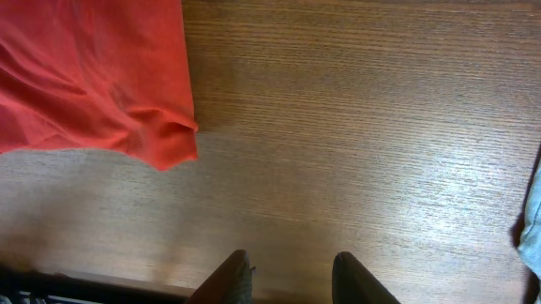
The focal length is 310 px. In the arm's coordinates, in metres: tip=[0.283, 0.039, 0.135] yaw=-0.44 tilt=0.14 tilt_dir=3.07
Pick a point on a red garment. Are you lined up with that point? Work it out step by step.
Red garment: pixel (92, 90)
Going straight down, the gripper lands at: (318, 111)
Error right in the picture ≈ -0.170 m
Error up in the picture ≈ 0.012 m
Picture right, in the arm's axes = (cos(yaw), sin(yaw)) = (cos(-0.44), sin(-0.44)) = (0.905, -0.426)
Picture up, in the arm's axes = (-sin(yaw), cos(yaw)) = (0.426, 0.905)
Move = error right × picture right + error up × picture up = -0.170 × (0.905, -0.426) + 0.012 × (0.426, 0.905) = (-0.149, 0.083) m
Goal = tip + move = (0.283, 0.039) + (-0.149, 0.083) = (0.134, 0.122) m
Distance to move = √((-0.149)² + 0.083²) = 0.171 m
Lined up (within 0.02 m)? 0.171 ≥ 0.02, so no
